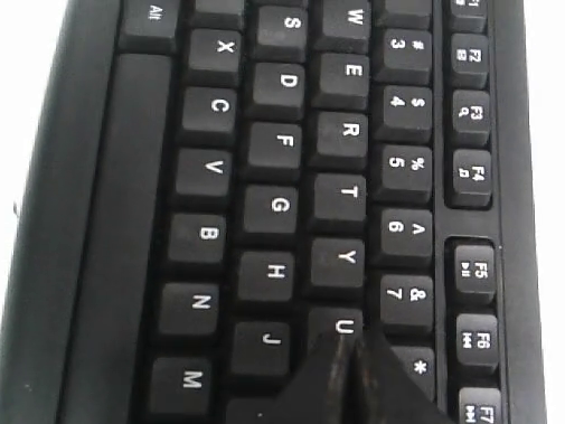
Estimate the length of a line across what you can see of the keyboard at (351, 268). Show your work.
Real size ≈ 14.5 cm
Edges: (12, 268), (535, 268)
Size in pixels = 535 - 12 = 523 px
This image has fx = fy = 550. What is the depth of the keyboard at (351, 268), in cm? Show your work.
Depth = focal length * real size / size in pixels = 550 * 14.5 / 523 = 15.2 cm
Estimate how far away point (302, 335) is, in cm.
14.7
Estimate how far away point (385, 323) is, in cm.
14.7
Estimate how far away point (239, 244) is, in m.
0.153
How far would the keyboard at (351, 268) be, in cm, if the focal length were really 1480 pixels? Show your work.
Depth = focal length * real size / size in pixels = 1480 * 14.5 / 523 = 41.0 cm
